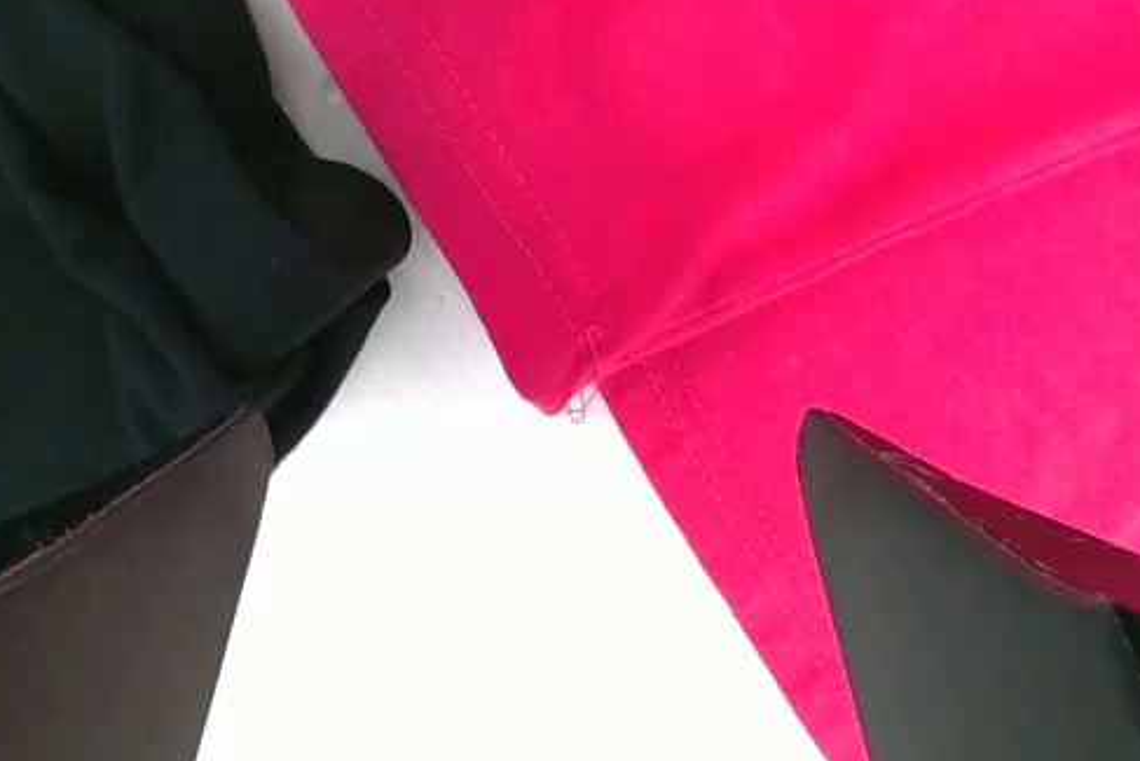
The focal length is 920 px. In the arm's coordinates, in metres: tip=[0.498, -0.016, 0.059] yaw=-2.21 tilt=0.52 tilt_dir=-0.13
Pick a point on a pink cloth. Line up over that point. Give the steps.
Pink cloth: at (839, 80)
Going straight down, the gripper lands at: (580, 341)
Offset right in the picture ≈ 0.043 m
Offset up in the picture ≈ 0.052 m
Picture right, in the arm's axes = (cos(yaw), sin(yaw)) = (cos(-2.21), sin(-2.21)) = (-0.597, -0.803)
Picture up, in the arm's axes = (-sin(yaw), cos(yaw)) = (0.803, -0.597)
Move = offset right · picture right + offset up · picture up = 0.043 · (-0.597, -0.803) + 0.052 · (0.803, -0.597) = (0.016, -0.066) m
Goal = tip + move = (0.498, -0.016) + (0.016, -0.066) = (0.514, -0.082) m
Distance to move = √(0.016² + (-0.066)²) = 0.068 m
Already lined up (within 0.02 m)? 0.068 ≥ 0.02, so no
